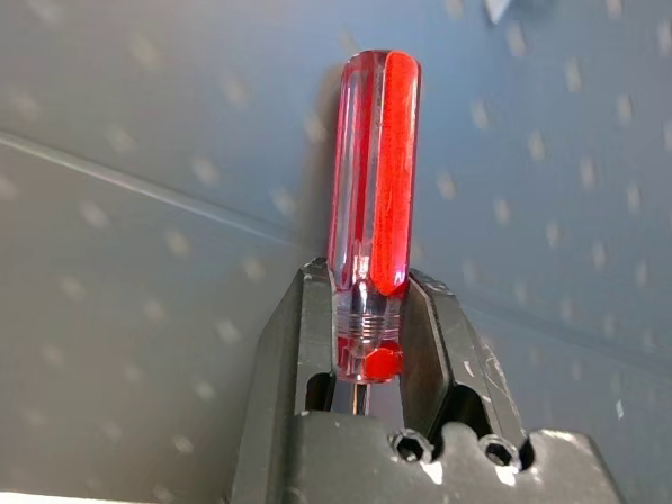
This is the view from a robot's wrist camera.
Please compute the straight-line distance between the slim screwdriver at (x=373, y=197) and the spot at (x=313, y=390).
5.8 cm
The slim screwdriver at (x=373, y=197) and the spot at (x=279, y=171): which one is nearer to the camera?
The slim screwdriver at (x=373, y=197)
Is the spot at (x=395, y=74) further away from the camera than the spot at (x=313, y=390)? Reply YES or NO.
YES
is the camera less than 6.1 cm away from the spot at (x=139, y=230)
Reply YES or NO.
NO
